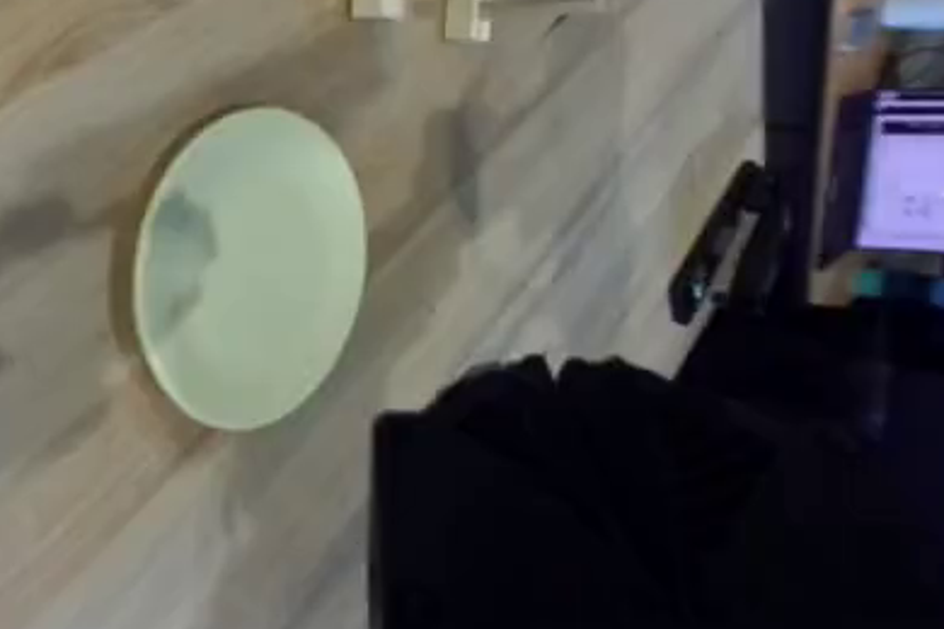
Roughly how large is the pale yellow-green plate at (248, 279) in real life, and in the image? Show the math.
Real span ≈ 11.4 cm
Edges: (249, 110), (249, 429)
Apparent span = 429 - 110 = 319 px
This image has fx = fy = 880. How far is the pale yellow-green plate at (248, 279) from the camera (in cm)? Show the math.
Depth = focal length * real span / apparent span = 880 * 11.4 / 319 = 31.4 cm
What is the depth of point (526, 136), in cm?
46.7
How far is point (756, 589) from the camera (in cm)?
12.3
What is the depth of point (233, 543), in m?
0.337
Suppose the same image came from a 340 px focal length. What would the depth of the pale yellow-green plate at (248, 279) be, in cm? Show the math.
Depth = focal length * real span / apparent span = 340 * 11.4 / 319 = 12.2 cm
